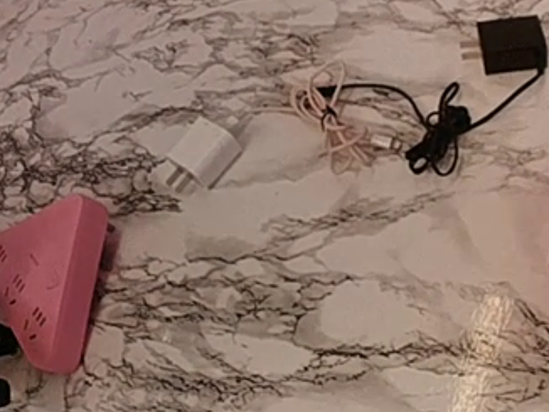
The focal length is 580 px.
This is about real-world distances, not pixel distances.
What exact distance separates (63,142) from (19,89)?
0.484 ft

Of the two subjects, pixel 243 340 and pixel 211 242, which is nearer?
pixel 243 340

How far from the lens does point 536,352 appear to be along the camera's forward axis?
11.91 inches

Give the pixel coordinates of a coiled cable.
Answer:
(332, 101)

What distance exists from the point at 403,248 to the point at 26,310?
276mm

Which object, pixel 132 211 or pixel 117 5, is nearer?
pixel 132 211

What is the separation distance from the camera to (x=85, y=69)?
0.596 meters

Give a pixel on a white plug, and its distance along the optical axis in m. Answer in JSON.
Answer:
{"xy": [194, 152], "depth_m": 0.435}

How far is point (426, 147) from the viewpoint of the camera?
376 mm

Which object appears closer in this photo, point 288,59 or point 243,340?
point 243,340

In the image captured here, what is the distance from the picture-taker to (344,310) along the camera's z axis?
1.175 ft

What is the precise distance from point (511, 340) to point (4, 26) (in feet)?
2.479

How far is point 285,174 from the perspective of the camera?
0.428 metres

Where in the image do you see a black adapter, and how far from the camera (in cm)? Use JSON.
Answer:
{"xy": [509, 42], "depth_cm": 38.7}

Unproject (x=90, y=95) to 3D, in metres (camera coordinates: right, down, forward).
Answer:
(-0.188, -0.115, 0.568)

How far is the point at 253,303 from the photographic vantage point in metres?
0.383

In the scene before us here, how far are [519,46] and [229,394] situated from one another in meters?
0.312

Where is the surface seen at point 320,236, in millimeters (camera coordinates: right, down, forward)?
(31, 20, 391)

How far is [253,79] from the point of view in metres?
0.492

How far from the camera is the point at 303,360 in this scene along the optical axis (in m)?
0.350
